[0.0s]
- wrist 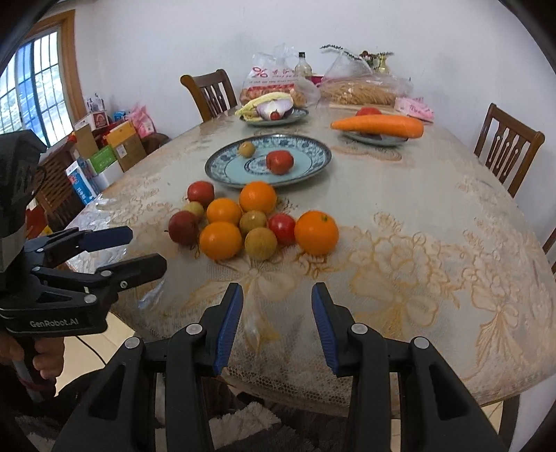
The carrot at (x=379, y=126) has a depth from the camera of 32 cm.
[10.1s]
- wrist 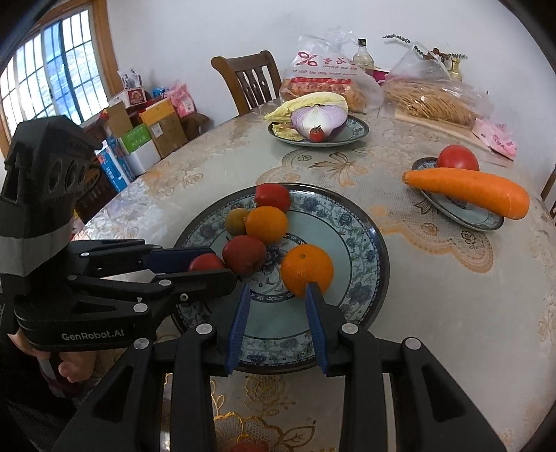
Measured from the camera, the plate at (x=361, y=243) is 16 cm away.
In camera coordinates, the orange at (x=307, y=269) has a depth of 13 cm.
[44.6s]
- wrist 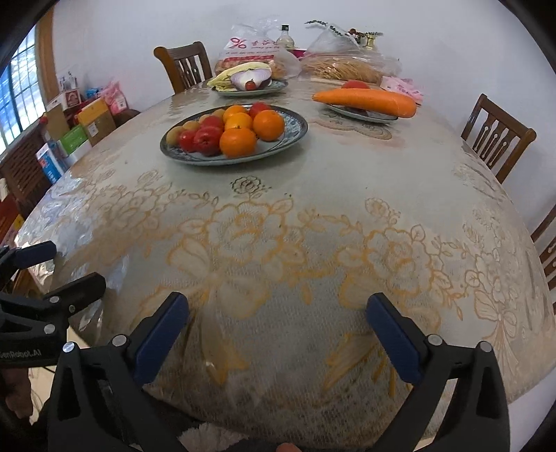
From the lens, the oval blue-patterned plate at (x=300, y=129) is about 23 cm away.
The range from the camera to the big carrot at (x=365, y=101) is 28 cm.
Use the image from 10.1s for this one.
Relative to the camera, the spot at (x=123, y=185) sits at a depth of 116 cm.
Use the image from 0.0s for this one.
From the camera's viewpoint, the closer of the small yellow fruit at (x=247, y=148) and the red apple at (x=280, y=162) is the red apple.
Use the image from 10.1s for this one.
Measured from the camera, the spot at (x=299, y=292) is 13 cm away.
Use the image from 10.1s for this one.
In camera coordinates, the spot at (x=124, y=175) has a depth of 114 cm.
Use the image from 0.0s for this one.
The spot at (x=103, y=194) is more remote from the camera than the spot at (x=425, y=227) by 13 cm.
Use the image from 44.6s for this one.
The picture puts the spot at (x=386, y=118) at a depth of 29 cm.
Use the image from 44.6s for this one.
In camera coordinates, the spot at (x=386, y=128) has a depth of 29 cm.
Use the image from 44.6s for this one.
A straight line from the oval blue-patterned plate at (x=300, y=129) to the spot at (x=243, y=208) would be 13 cm long.
